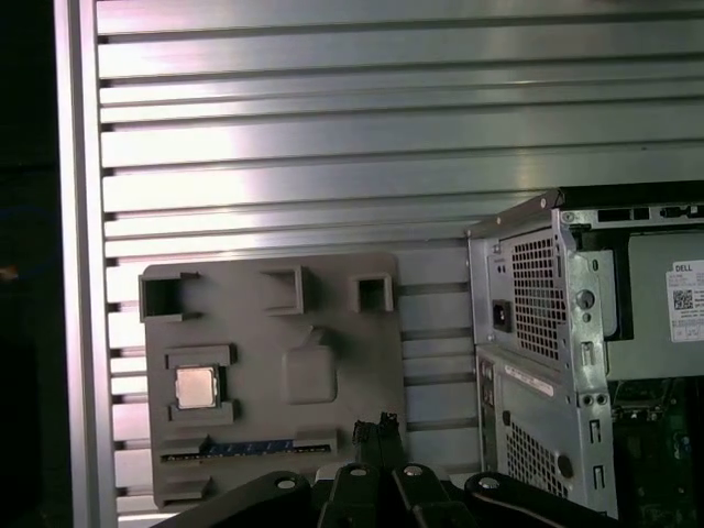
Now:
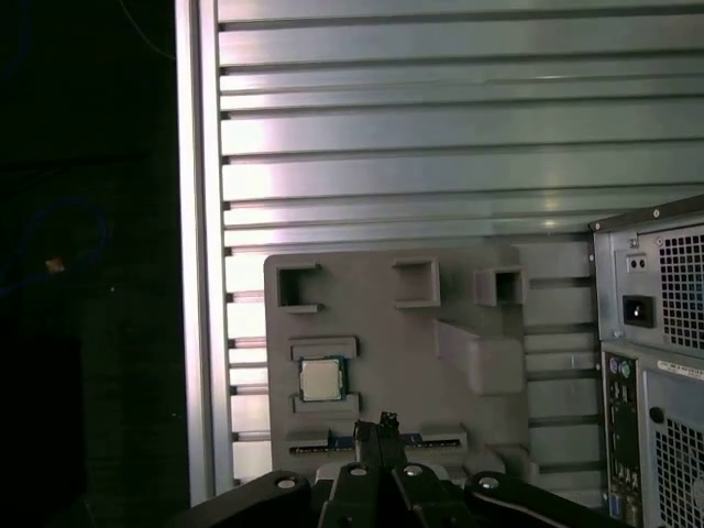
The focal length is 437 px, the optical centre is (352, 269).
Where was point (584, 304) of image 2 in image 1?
[462, 308]
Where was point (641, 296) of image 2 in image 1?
[504, 301]
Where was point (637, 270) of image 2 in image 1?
[501, 275]
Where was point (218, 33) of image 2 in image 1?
[98, 45]
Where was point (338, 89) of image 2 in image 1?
[218, 100]
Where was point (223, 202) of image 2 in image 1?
[105, 214]
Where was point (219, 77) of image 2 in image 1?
[99, 89]
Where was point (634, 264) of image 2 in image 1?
[499, 269]
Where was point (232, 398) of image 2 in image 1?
[115, 407]
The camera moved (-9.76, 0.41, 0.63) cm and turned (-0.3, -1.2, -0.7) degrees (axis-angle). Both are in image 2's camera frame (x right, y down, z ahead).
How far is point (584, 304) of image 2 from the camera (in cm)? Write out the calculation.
Same point in image 1: (462, 308)
Lens distortion: small
Without the rotation = (462, 308) rotated by (0.3, 1.2, 0.7) degrees = (471, 307)
Parallax in x = 471 - 584 = -113 px
Pixels from centre = 471 - 352 = 119 px
Depth = (focal length * move right - pixels from centre * move ahead) / parallax = (437 * (-9.76) - 119 * 0.63) / (-113) = (-4265.12 - 74.97) / (-113) = -4340.09 / (-113) = 38.4 cm
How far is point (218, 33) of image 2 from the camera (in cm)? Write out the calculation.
Same point in image 1: (98, 45)
Lens distortion: small
Without the rotation = (98, 45) rotated by (0.3, 1.2, 0.7) degrees = (112, 42)
Parallax in x = 112 - 218 = -106 px
Pixels from centre = 112 - 352 = -240 px
Depth = (focal length * move right - pixels from centre * move ahead) / parallax = (437 * (-9.76) - (-240) * 0.63) / (-106) = (-4265.12 - (-151.2)) / (-106) = -4113.92 / (-106) = 38.8 cm
